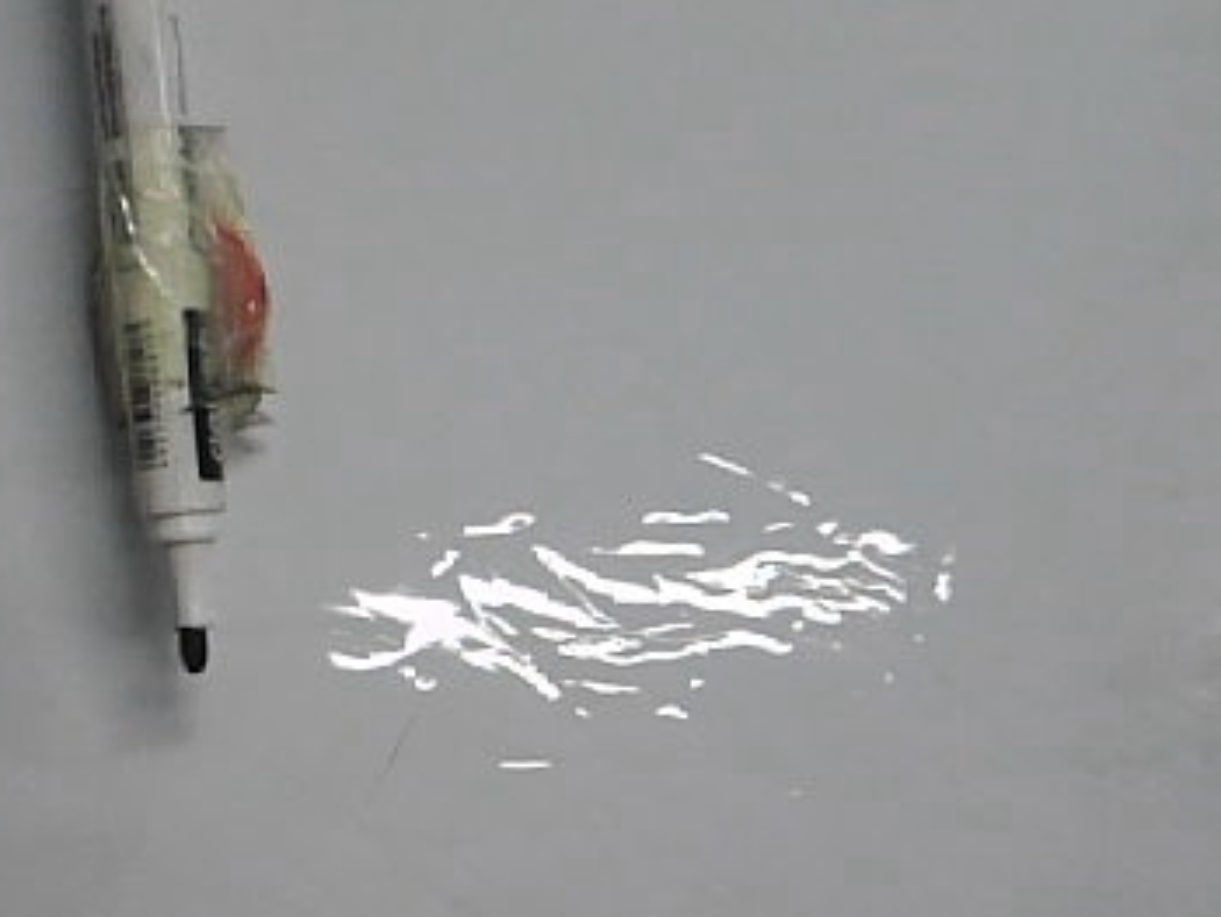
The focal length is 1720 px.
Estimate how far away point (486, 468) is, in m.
0.304
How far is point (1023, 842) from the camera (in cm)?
31.6
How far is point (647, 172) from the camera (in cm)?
30.6
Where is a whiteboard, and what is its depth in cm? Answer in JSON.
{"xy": [866, 552], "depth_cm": 31.2}
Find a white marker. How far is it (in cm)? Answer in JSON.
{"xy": [144, 214], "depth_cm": 27.3}
